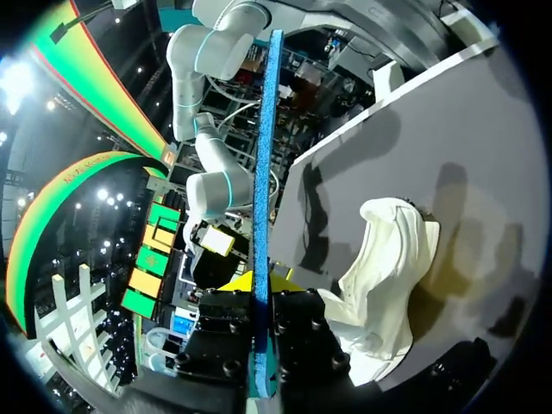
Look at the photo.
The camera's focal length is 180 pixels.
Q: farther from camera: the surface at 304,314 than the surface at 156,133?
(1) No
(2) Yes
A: (1) No
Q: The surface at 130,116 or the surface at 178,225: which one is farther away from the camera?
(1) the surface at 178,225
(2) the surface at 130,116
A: (2) the surface at 130,116
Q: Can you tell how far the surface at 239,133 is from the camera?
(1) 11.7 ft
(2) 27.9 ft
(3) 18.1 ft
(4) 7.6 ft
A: (4) 7.6 ft
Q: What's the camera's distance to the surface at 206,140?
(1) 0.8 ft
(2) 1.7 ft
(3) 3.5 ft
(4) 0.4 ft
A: (2) 1.7 ft
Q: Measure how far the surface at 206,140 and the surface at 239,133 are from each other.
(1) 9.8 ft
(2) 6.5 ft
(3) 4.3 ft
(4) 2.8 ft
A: (2) 6.5 ft
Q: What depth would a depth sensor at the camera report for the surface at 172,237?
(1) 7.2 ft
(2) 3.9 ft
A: (1) 7.2 ft
